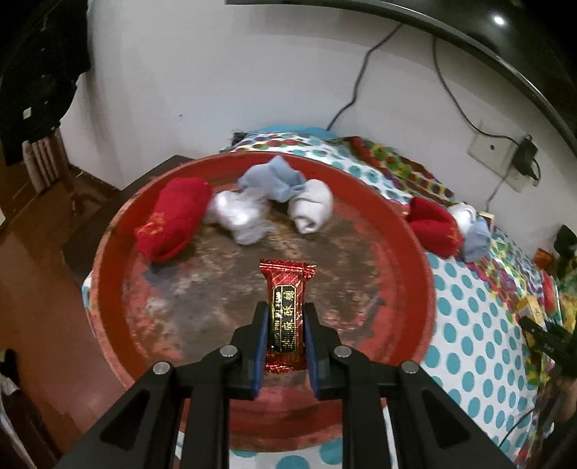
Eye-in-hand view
Sorting the image centre and the round red tray at (108, 274) by x ascending, which comes first, the centre or the object?
A) the centre
B) the object
=> B
Scanning the photo bottom row first and moving up, which gets encountered earlier, the red snack packet at (286, 310) or the grey-blue sock at (274, 178)?
A) the grey-blue sock
B) the red snack packet
=> B
If the photo were rotated 180 degrees, which side of the red sock roll at (170, 224) would the red snack packet at (286, 310) be on, right or left?
A) right
B) left
=> B
Asked to hand over the left-hand one of the two as seen in the picture, which would you give, the red sock roll at (170, 224) or the pale blue sock at (475, 241)?
A) the pale blue sock
B) the red sock roll
=> B
In a depth map from this camera where larger values mean farther, would the red snack packet at (286, 310) have a smaller value than the pale blue sock at (475, 241)?
A) yes
B) no
=> A
